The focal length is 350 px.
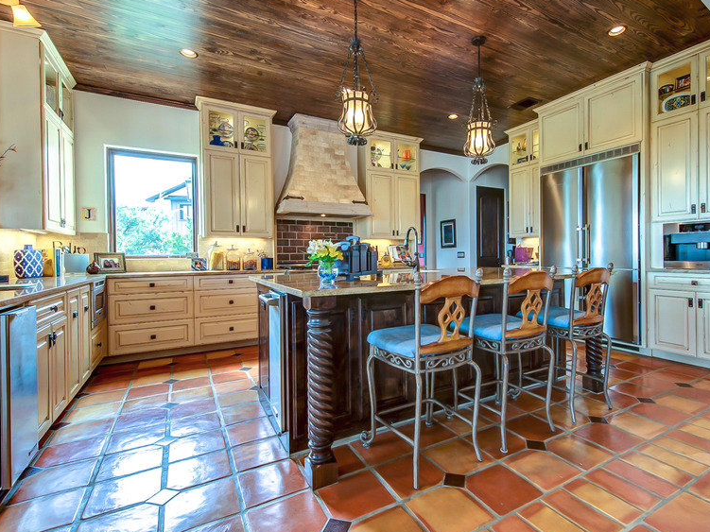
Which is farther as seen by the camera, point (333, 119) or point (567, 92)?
point (333, 119)

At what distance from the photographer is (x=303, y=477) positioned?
1749 mm

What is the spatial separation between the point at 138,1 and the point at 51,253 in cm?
253

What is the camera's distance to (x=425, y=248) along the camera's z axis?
7.39m

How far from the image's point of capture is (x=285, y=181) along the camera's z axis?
16.4 ft

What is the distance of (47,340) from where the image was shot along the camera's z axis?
7.29 ft

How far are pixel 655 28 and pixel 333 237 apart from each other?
418 cm

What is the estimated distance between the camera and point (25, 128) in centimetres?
308

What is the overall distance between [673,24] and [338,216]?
409 centimetres

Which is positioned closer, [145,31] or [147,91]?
[145,31]

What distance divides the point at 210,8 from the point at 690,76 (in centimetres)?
433

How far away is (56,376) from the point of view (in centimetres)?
238

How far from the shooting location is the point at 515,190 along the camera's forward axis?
507 centimetres

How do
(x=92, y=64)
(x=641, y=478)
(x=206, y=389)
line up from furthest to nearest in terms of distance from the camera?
(x=92, y=64) → (x=206, y=389) → (x=641, y=478)

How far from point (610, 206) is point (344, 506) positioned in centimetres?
389

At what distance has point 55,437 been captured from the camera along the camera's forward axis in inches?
90.8

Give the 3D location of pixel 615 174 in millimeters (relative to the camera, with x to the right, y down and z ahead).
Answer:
(2827, -989, 3542)

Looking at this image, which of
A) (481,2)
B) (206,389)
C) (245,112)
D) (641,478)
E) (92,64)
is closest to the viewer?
(641,478)

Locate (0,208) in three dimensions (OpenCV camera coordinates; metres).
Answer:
(-2.78, -0.45, 3.01)

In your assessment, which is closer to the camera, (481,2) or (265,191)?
(481,2)

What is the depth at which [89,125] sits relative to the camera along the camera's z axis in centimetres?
422

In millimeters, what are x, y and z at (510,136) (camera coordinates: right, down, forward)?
(2427, -1995, 5204)

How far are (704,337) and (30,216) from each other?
19.6 feet
